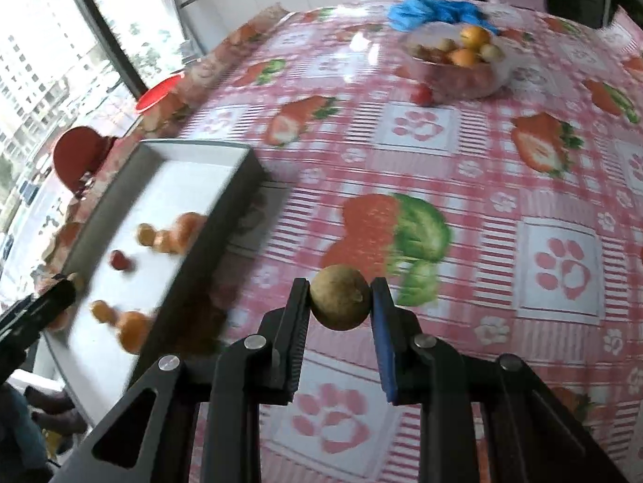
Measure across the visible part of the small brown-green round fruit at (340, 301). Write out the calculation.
True size ≈ 2.6 cm
Edge pixels: (340, 264), (340, 331)
Apparent size = 331 - 264 = 67 px
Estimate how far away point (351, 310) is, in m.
0.101
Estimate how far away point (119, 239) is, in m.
0.263
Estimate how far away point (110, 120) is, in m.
1.543
